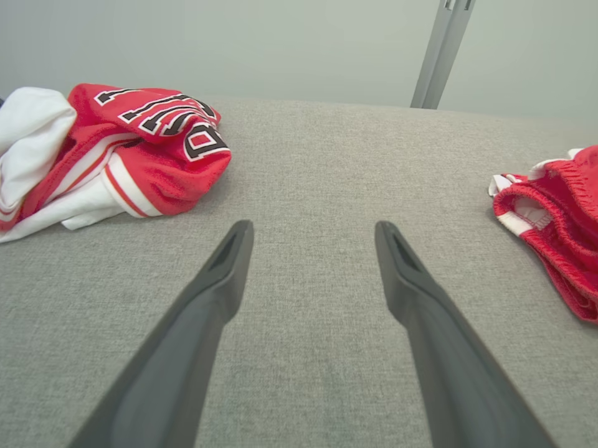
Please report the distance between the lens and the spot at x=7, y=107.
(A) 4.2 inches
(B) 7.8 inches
B
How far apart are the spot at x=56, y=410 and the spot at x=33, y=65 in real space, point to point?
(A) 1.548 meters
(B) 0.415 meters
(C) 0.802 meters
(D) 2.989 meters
C
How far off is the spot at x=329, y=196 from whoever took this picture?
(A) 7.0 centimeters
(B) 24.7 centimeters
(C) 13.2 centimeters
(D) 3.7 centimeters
B
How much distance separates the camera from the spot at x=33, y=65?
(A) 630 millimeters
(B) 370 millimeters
A
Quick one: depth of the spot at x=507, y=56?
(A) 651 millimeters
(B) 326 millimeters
A
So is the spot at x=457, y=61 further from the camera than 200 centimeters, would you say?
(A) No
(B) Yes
A
